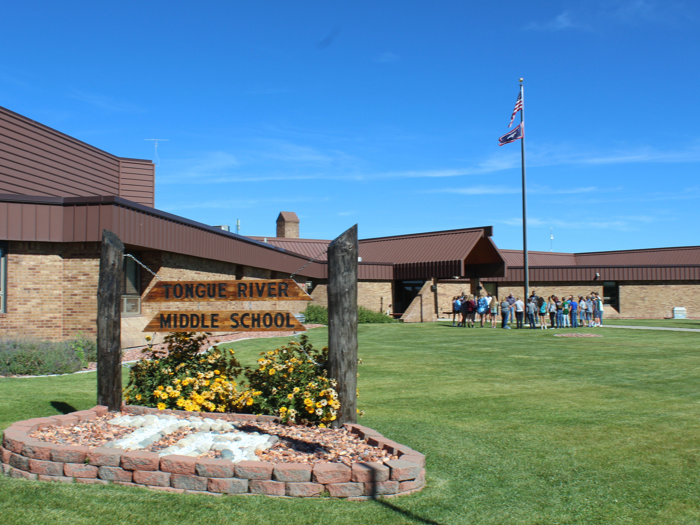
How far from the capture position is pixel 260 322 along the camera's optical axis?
6.96 metres

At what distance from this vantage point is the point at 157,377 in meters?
7.17

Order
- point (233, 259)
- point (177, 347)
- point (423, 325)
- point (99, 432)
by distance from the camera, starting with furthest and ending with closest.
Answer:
point (423, 325)
point (233, 259)
point (177, 347)
point (99, 432)

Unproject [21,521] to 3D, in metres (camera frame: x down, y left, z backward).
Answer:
(1.80, 2.29, -4.11)

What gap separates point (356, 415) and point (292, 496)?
1.82 m

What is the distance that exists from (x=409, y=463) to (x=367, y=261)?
31523 mm

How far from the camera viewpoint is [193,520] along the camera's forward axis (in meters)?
4.15

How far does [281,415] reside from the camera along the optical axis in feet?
20.3

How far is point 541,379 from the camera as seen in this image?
10.3m

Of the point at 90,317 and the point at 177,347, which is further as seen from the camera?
the point at 90,317

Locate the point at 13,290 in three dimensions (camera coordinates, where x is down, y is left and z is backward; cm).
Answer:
(66, 779, -1368)

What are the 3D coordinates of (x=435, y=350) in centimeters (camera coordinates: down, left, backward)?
(227, -220, -1530)

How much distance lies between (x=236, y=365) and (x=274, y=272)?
17.7 metres

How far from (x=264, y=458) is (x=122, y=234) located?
1039 cm

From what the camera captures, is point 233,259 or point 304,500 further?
point 233,259

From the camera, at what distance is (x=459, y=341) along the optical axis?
17876 mm

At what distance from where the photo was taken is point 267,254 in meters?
23.2

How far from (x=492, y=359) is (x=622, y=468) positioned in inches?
314

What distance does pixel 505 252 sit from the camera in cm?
4565

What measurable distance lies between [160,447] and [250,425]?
1104 millimetres

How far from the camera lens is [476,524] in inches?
164

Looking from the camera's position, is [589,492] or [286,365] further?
[286,365]

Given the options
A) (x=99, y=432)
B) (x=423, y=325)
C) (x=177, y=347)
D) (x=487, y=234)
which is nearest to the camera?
(x=99, y=432)
